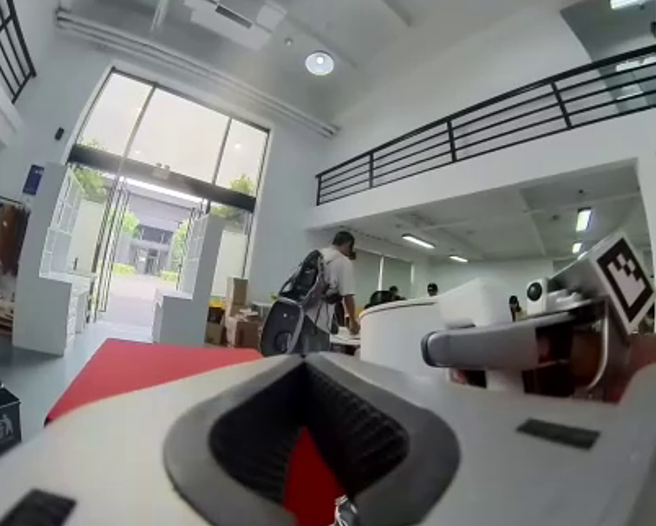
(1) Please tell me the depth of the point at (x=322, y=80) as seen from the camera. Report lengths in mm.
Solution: Seen from the camera, the point at (x=322, y=80) lies at a depth of 4191 mm.
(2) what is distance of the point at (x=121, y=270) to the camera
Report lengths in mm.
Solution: Relative to the camera, the point at (x=121, y=270) sits at a depth of 2917 mm.
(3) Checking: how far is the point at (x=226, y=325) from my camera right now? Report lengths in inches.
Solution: The point at (x=226, y=325) lies at roughly 133.3 in from the camera.
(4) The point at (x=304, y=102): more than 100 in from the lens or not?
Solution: Yep.
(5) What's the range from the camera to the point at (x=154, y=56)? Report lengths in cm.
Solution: The camera is separated from the point at (x=154, y=56) by 242.6 cm.
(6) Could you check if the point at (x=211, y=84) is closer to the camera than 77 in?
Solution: Nope.
